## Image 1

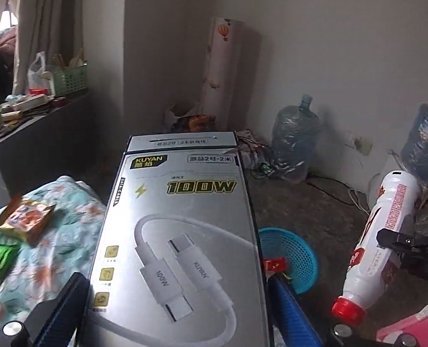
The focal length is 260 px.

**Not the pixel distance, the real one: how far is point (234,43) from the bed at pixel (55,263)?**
133.9 centimeters.

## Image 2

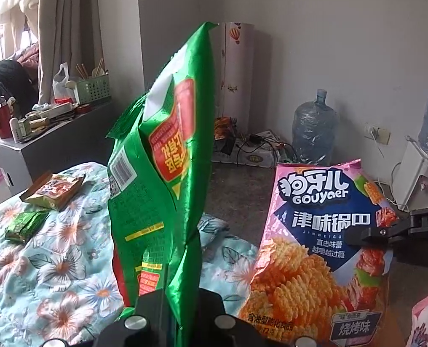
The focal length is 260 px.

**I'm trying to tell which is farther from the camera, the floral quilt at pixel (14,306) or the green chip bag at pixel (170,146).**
The floral quilt.

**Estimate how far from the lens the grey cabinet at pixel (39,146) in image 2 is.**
86.5 centimeters.

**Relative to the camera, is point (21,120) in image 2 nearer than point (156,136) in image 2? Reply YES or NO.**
NO.

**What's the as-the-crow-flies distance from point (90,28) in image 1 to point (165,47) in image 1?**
45.4 centimeters.

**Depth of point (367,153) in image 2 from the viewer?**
146.4 centimeters.

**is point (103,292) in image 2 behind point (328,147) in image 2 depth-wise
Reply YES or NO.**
NO.

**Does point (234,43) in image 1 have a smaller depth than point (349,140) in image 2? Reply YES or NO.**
YES.

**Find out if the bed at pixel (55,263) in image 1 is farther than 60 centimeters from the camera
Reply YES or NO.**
NO.

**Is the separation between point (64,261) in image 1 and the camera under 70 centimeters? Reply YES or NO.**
YES.

